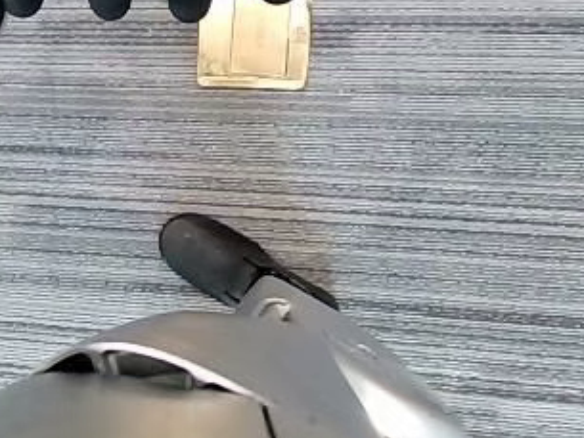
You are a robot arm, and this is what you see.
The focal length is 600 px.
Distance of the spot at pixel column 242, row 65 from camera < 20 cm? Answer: No.
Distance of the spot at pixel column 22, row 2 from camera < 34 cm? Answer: Yes.
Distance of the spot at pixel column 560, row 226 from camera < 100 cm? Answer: Yes.
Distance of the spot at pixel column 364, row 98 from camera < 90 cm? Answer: Yes.
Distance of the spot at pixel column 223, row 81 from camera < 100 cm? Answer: Yes.
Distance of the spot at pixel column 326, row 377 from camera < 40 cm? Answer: Yes.
